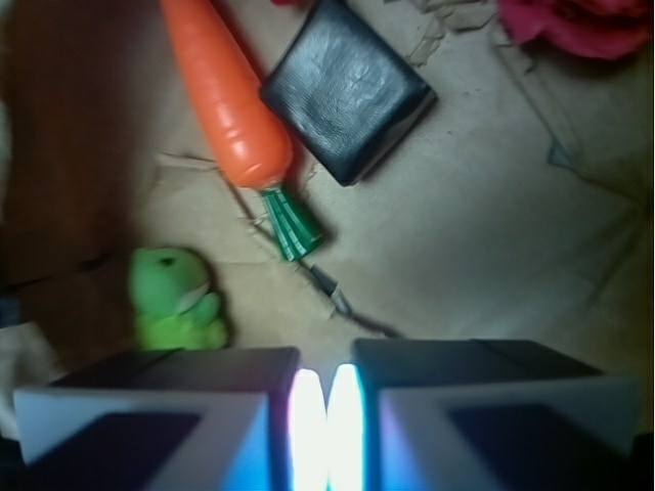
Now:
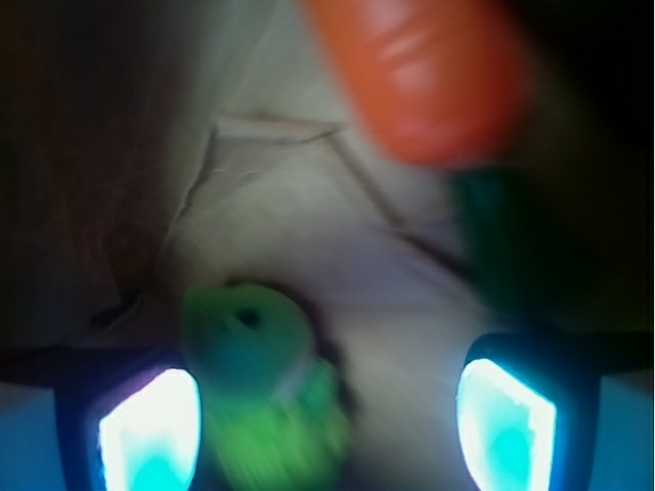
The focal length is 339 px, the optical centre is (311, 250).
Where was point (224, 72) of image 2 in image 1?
[167, 128]
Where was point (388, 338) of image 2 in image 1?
[251, 285]
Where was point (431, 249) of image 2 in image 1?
[270, 231]
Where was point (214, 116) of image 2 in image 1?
[160, 151]
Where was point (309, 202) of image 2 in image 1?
[210, 203]
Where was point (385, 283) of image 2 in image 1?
[249, 251]
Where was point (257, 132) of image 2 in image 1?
[183, 162]
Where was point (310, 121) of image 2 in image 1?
[211, 159]
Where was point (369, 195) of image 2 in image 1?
[240, 201]
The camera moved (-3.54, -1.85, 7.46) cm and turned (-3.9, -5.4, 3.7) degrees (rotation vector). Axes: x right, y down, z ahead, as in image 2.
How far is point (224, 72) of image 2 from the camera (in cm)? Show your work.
Same point in image 1: (167, 128)
Lens distortion: small
Without the rotation = (167, 128) rotated by (3.9, 5.4, -3.7) degrees = (192, 115)
Disparity in y = 115 - 72 = 43 px
Pixels from centre = 115 - 250 = -135 px
Depth = (focal length * move down - pixels from centre * move ahead) / disparity = (339 * (-1.85) - (-135) * 7.46) / 43 = (-627.15 - (-1007.1)) / 43 = 379.95 / 43 = 8.8 cm
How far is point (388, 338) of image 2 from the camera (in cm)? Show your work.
Same point in image 1: (251, 285)
Lens distortion: small
Without the rotation = (251, 285) rotated by (3.9, 5.4, -3.7) degrees = (285, 264)
Disparity in x = 285 - 388 = -103 px
Pixels from centre = 285 - 311 = -26 px
Depth = (focal length * move right - pixels from centre * move ahead) / disparity = (339 * (-3.54) - (-26) * 7.46) / (-103) = (-1200.06 - (-193.96)) / (-103) = -1006.1 / (-103) = 9.8 cm
